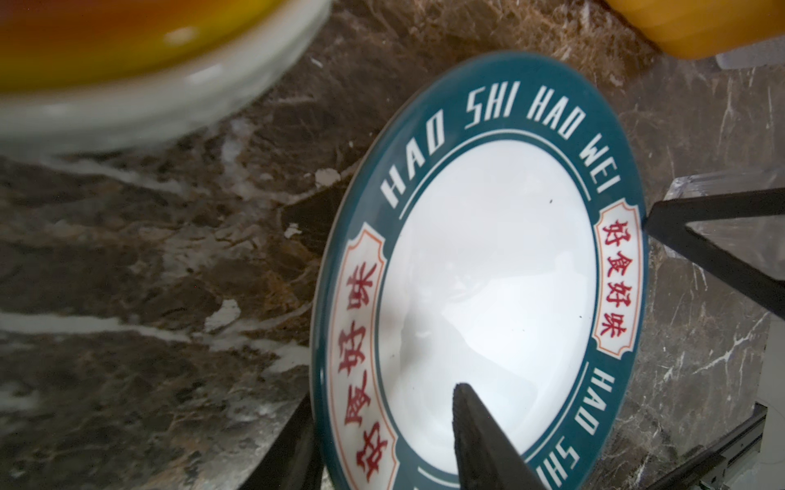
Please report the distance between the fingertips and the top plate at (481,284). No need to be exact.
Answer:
7cm
